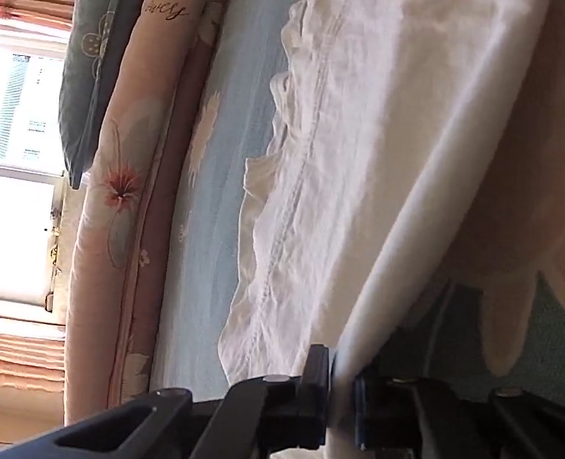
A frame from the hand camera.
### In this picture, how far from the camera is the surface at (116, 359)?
It's 923 millimeters away.

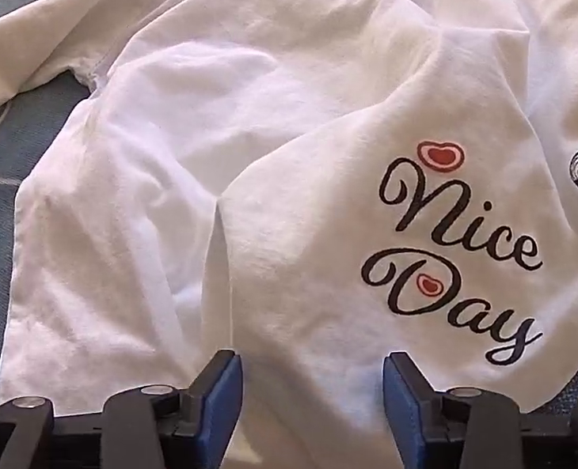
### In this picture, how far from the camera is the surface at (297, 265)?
It's 171 millimeters away.

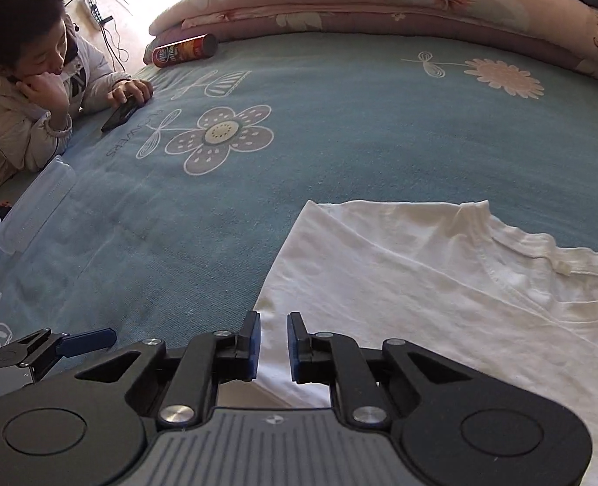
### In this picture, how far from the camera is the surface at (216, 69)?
It's 634 millimeters away.

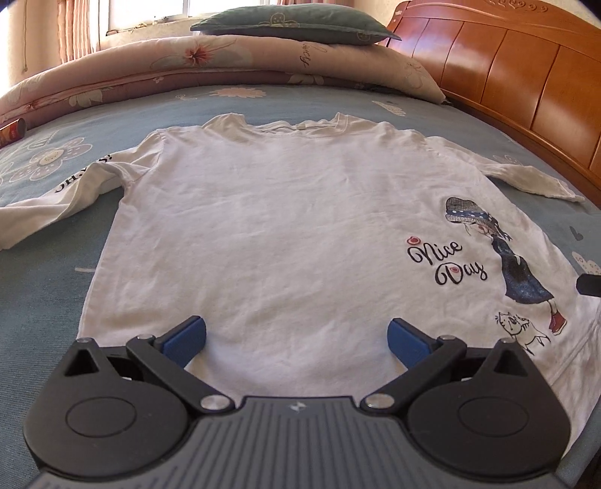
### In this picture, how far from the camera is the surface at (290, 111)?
It's 498 millimeters away.

